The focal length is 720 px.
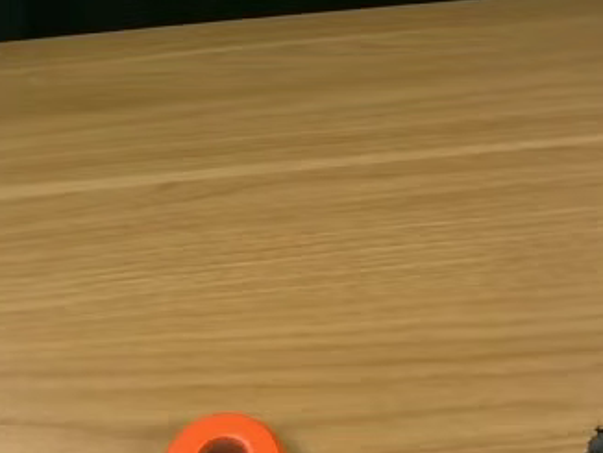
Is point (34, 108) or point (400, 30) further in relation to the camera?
point (400, 30)

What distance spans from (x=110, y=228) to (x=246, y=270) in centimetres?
8.3

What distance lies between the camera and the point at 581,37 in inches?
21.42

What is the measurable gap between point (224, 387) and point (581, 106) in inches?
11.89

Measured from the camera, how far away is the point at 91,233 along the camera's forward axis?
37.1cm

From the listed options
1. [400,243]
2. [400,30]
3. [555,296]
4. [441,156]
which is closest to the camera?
[555,296]

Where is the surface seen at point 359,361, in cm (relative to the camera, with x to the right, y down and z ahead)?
(2.3, 5.5, 30.0)

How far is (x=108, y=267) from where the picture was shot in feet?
1.150

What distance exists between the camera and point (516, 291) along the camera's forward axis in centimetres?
33.3

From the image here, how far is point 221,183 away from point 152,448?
17.5cm

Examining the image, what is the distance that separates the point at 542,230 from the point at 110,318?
8.42 inches

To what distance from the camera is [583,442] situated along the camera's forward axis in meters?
0.269

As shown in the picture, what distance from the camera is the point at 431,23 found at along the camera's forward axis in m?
0.576

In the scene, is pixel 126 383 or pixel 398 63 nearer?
pixel 126 383

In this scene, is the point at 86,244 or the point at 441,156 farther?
the point at 441,156

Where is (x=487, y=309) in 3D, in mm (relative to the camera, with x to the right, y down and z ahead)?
(80, 36, 323)

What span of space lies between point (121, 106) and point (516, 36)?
0.298 metres

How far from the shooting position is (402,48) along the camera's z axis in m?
0.539

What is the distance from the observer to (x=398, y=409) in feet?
0.922

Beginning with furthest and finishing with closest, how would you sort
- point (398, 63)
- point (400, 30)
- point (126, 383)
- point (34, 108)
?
point (400, 30) → point (398, 63) → point (34, 108) → point (126, 383)

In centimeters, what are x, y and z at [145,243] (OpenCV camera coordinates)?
(-8.1, 0.9, 36.5)

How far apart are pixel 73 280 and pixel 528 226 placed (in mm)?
226

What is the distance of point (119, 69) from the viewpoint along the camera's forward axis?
20.93 inches
